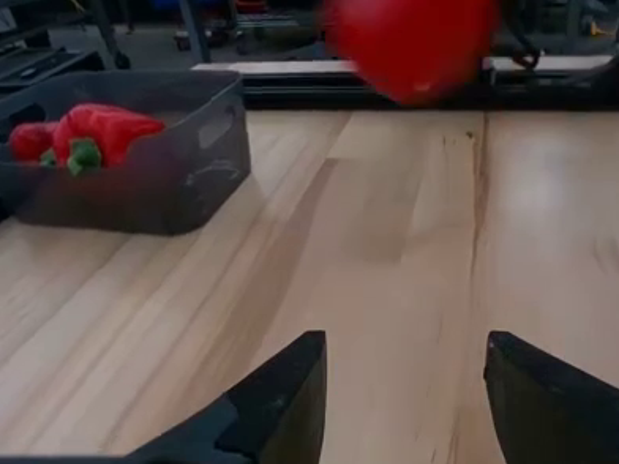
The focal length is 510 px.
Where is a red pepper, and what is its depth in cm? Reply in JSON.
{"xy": [108, 123], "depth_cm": 36.4}
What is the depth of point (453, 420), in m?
0.237
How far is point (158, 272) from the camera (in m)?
0.348
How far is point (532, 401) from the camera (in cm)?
8.3
